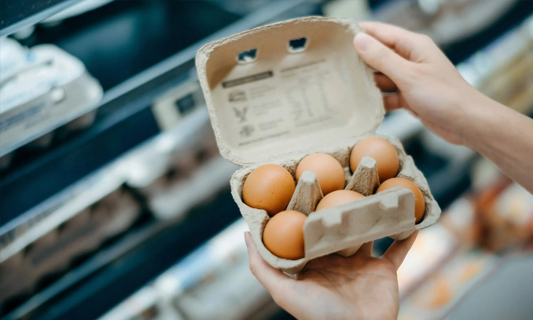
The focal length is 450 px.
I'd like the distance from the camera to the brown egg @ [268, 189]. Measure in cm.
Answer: 35.9 cm from the camera.
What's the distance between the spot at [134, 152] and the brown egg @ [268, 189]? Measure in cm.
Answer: It comes to 16.1 cm.
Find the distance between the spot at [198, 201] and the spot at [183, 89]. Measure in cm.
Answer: About 12.5 cm, straight-line.
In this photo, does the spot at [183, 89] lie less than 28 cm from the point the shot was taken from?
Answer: no
